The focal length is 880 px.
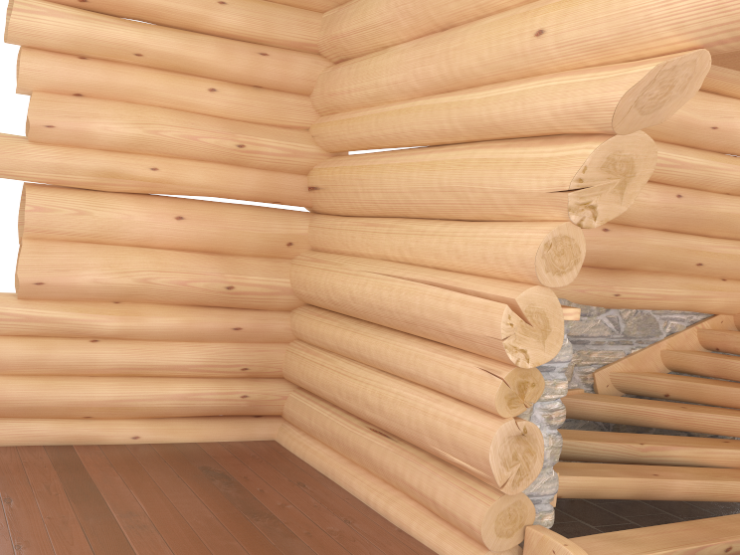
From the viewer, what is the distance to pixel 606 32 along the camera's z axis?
419cm

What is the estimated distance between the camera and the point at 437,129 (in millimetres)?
5648

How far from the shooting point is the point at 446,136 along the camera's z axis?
18.4ft

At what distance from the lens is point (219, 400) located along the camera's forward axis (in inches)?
286

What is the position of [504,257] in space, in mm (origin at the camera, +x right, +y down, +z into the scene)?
(754, -114, 4921)

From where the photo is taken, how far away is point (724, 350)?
712 cm

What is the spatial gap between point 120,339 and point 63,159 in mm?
1449

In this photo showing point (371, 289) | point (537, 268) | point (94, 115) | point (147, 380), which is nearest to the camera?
point (537, 268)

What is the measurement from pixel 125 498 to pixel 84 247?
6.82ft

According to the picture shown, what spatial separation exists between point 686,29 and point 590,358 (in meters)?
3.41

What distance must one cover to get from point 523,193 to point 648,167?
0.67 metres

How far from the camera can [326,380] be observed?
265 inches

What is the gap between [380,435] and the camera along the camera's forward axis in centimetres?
615

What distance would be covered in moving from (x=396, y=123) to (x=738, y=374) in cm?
329

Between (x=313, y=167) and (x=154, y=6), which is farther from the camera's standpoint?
(x=313, y=167)

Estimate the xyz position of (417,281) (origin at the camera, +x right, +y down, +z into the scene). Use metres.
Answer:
(0.30, 0.03, 5.63)

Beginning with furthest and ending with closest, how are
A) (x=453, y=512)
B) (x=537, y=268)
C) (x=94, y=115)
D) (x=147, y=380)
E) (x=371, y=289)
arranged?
(x=147, y=380)
(x=94, y=115)
(x=371, y=289)
(x=453, y=512)
(x=537, y=268)

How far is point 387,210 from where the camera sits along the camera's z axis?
6.33 metres

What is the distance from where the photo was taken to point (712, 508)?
6.58 meters

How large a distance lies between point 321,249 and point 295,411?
4.48ft

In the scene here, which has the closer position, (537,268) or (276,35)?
(537,268)

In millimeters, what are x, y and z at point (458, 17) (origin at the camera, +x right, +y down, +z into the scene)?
(557, -1644, 5592)

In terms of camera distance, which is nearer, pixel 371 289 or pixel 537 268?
pixel 537 268
